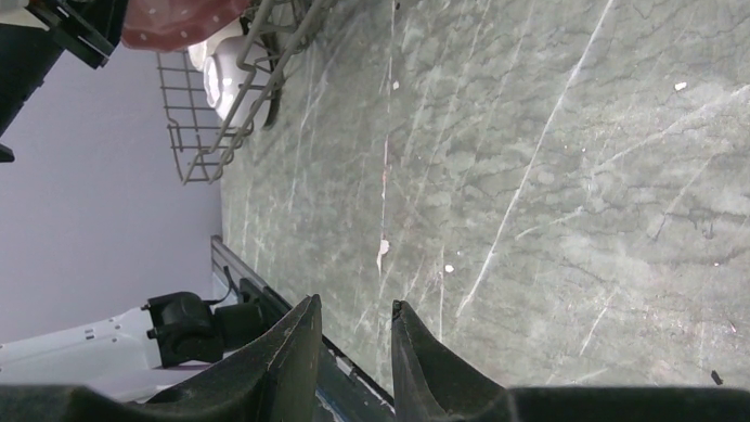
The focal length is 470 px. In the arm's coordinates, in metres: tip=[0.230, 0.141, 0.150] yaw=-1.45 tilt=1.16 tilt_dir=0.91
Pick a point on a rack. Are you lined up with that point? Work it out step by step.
Rack: pixel (285, 17)
Where the gripper would land if lowered straight down: (615, 261)
Offset right in the picture ≈ -0.378 m
Offset up in the picture ≈ 0.202 m
Picture right, in the arm's axes = (cos(yaw), sin(yaw)) = (cos(-1.45), sin(-1.45)) = (0.121, -0.993)
Picture up, in the arm's axes = (-sin(yaw), cos(yaw)) = (0.993, 0.121)
Move = offset right × picture right + offset up × picture up = -0.378 × (0.121, -0.993) + 0.202 × (0.993, 0.121) = (0.155, 0.400) m
Target = tip + move = (0.230, 0.141) + (0.155, 0.400) = (0.385, 0.541) m
Length of the move = √(0.155² + 0.400²) = 0.429 m
Lined up (within 0.02 m)? 0.429 ≥ 0.02, so no
